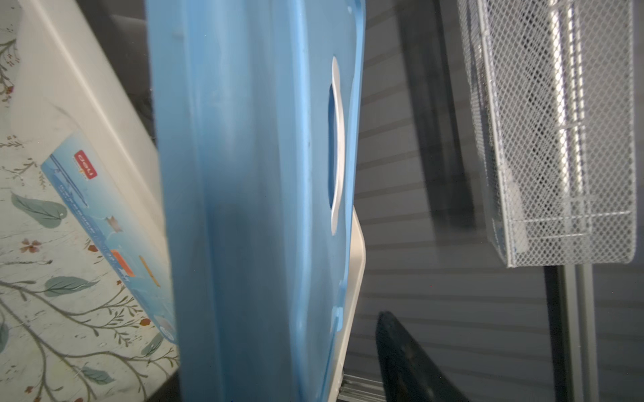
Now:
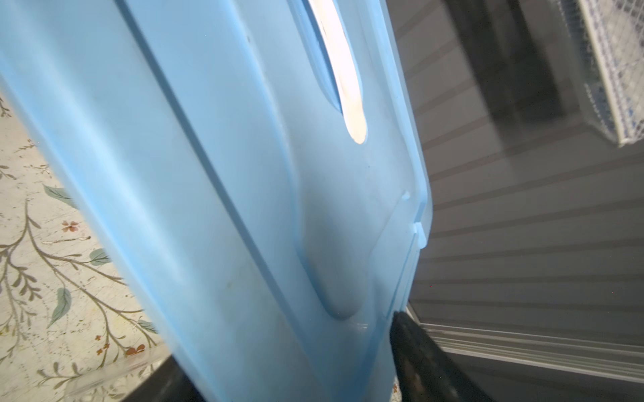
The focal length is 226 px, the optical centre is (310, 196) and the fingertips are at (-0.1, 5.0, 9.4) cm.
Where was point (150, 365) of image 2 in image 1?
out of view
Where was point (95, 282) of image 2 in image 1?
[44, 317]
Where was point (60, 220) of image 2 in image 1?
[21, 238]
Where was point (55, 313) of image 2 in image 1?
out of view
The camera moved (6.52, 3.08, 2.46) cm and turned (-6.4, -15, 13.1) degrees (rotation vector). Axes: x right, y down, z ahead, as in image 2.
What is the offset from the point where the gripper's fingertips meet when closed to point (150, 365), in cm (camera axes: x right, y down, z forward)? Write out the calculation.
Match in image 1: out of view, so can't triangulate
Depth ≈ 21.5 cm
Right of the camera ≈ -15.2 cm
Down from the camera ≈ 15.2 cm
Offset = (right, down, depth) − fingertips = (-15.2, 15.2, 21.5) − (-0.1, 5.0, 9.4) = (-15.1, 10.2, 12.1) cm
Between the fingers? no
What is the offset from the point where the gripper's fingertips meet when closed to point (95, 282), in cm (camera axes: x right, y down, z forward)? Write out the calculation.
Match in image 1: (44, 317)
Lens distortion: small
Without the rotation = (44, 317) rotated by (6.4, 15, -13.1) degrees = (184, 303)
Parallax in x = 184 − 95 = 89 px
Pixels from centre = 184 − 310 = -126 px
Depth = (focal length × move right − pixels from centre × move ahead) ÷ parallax = (226 × 6.52 − (-126) × 2.46) ÷ 89 = (1473.52 − (-309.96)) ÷ 89 = 1783.48 ÷ 89 = 20.0 cm
Right of the camera ≈ -19.1 cm
Down from the camera ≈ 7.2 cm
Offset = (right, down, depth) − fingertips = (-19.1, 7.2, 20.0) − (-0.1, 5.0, 9.4) = (-19.0, 2.2, 10.6) cm
Between the fingers? no
